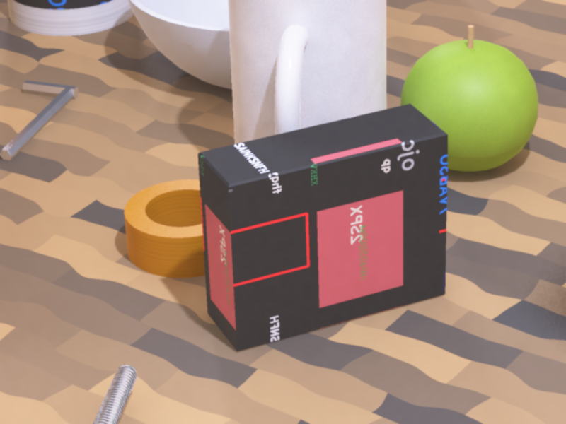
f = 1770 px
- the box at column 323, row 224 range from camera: 66 centimeters
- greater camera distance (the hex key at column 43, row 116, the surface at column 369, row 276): The hex key at column 43, row 116
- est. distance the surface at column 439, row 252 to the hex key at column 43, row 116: 24 centimeters
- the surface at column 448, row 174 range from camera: 79 centimeters
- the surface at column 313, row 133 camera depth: 67 centimeters
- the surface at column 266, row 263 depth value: 66 centimeters
